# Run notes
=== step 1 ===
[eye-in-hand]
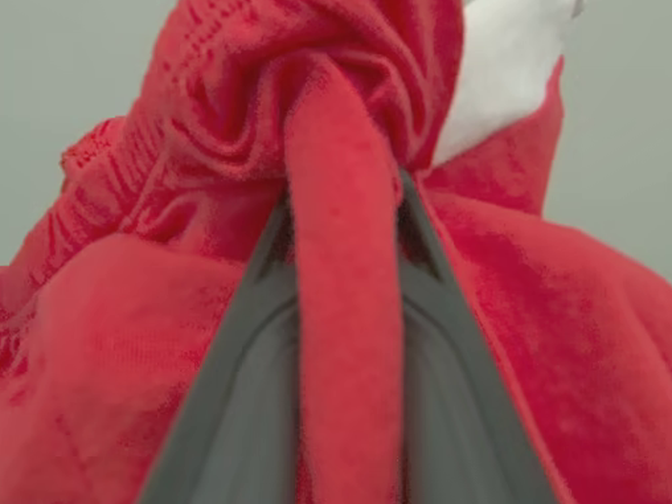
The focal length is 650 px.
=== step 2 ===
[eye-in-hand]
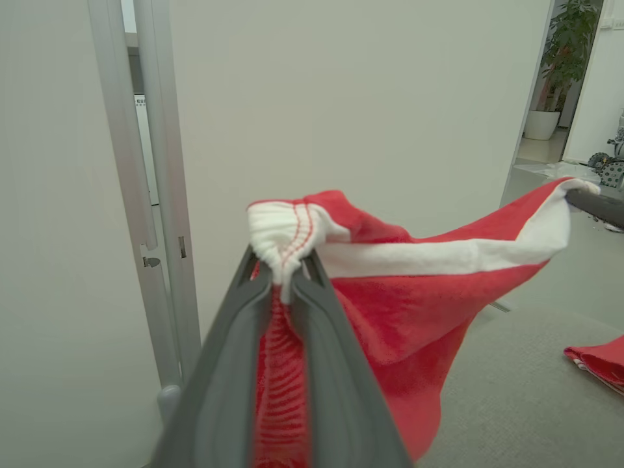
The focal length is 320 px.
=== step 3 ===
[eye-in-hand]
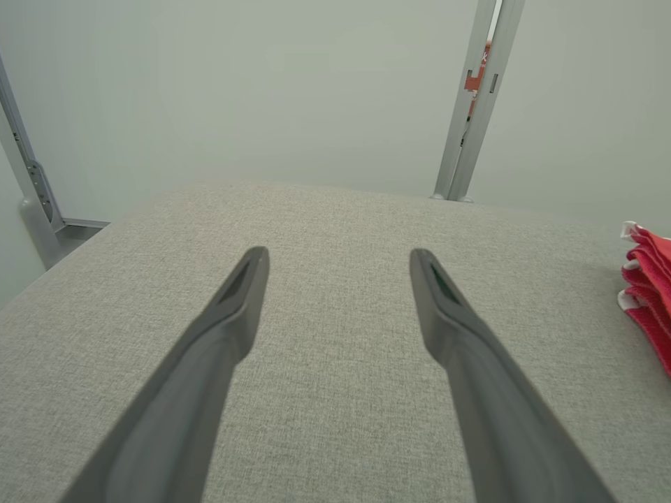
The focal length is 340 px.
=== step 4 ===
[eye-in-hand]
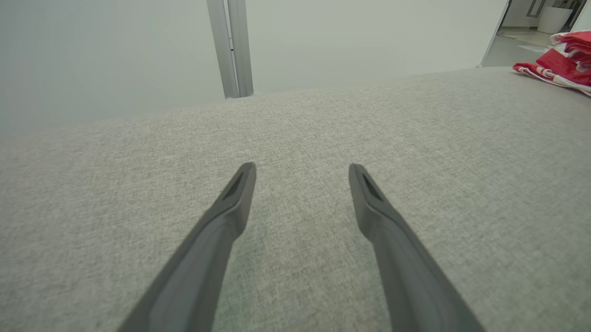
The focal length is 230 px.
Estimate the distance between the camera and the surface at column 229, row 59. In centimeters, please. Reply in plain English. Roughly 51.6 cm from the viewpoint.
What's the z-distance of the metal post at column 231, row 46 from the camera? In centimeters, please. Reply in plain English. 50.4 cm from the camera.
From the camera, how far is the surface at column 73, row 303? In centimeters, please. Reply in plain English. Approximately 8.1 cm.
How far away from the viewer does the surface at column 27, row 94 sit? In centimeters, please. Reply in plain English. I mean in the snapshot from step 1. 45.2 cm from the camera.
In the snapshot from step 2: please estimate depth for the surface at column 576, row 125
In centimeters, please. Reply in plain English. Close to 339.9 cm.
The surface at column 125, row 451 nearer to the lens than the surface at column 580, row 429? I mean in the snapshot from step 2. no
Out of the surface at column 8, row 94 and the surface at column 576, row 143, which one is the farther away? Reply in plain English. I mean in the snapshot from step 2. The surface at column 576, row 143 is the more distant one.
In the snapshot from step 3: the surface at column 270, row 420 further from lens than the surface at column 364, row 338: no
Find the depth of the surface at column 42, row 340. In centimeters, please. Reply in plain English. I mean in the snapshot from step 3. 23.4 cm, roughly.
